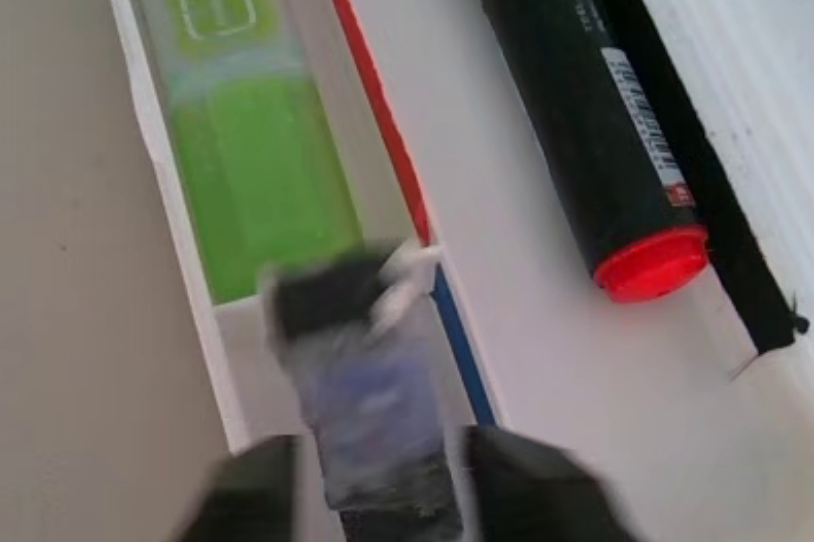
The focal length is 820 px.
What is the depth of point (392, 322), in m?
0.10
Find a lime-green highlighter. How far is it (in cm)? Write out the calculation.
Position in the image: (250, 128)
Opposite edges: (165, 97), (304, 59)
Size in pixels = √((304 - 165)² + (97 - 59)²) = 144 px
True size ≈ 2.5 cm
Depth = focal length · true size / size in pixels = 820 · 2.5 / 144 = 14.2 cm
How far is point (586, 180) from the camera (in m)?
0.14
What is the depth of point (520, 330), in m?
0.14
